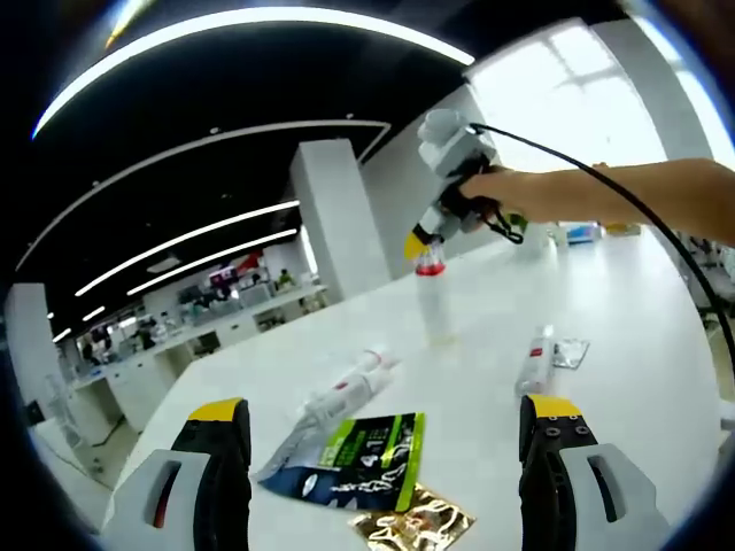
From this vantage point, how far off is the surface at column 337, row 344? A rough figure will do. Write numbers in words.
=> fifty-four centimetres
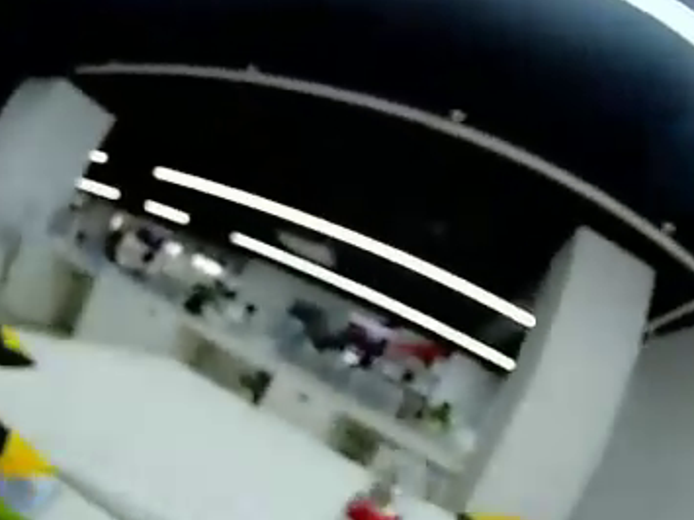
From this vantage point, how far off is the surface at column 501, row 425? A rough figure will do. Write numbers in words.
=> two hundred fifty centimetres
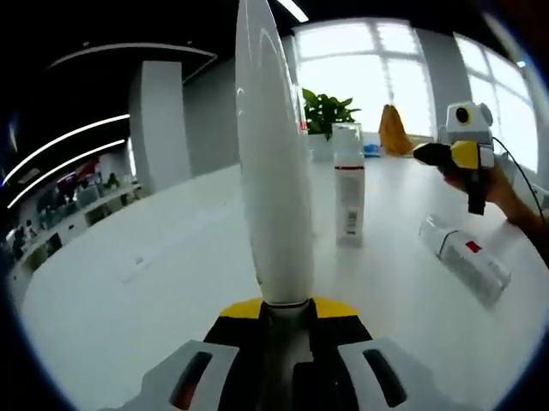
From this vantage point, how far off is the surface at column 226, row 118? A rough figure will do. Write numbers in words.
=> two hundred fifty-six centimetres
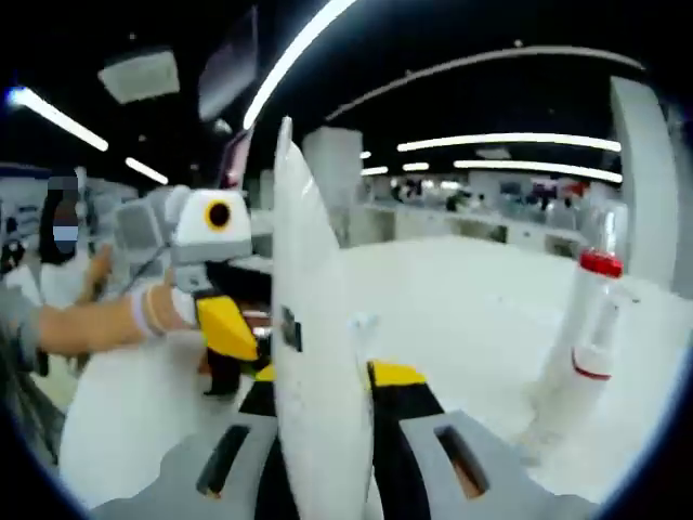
From this vantage point, how far off is the surface at column 269, row 83? A rough figure will do. Write numbers in words.
=> two hundred twenty-nine centimetres
